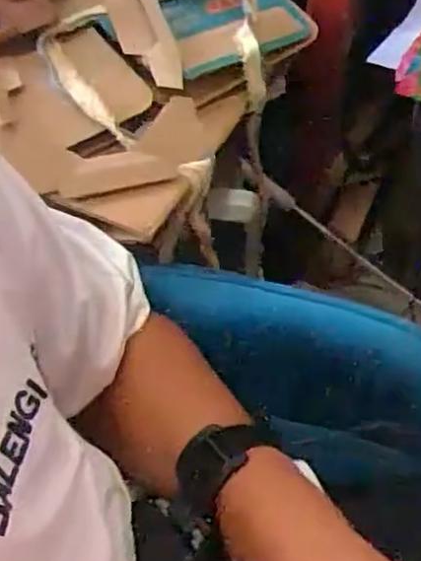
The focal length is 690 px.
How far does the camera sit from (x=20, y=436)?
11.78 inches

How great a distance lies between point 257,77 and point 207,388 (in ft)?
0.974

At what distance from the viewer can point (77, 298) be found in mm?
373

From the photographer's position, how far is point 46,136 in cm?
51.3

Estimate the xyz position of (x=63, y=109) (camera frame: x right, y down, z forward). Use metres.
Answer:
(-0.109, -0.129, 0.524)

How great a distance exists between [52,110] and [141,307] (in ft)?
0.587

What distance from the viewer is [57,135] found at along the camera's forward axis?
515 millimetres

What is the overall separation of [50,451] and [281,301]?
24.7cm

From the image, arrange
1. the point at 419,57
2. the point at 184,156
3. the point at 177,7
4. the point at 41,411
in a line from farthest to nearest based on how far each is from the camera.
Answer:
the point at 419,57
the point at 177,7
the point at 184,156
the point at 41,411

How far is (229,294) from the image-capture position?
1.722 ft

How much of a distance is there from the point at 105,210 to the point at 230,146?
0.156 meters

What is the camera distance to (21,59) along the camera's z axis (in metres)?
0.540

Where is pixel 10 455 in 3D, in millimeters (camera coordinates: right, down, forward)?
(-78, 68, 290)

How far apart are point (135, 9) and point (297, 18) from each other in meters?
0.154

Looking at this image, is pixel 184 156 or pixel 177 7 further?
pixel 177 7

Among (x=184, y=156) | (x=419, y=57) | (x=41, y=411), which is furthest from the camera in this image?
(x=419, y=57)

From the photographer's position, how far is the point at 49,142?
51.2cm

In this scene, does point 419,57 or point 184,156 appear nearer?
point 184,156

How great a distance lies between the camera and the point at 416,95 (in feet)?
2.526

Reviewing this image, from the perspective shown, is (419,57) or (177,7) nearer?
(177,7)

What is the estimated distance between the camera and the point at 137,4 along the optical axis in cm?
58.3

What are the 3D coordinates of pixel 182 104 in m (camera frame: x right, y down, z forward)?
(-0.022, -0.140, 0.543)

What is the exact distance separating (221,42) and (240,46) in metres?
0.017
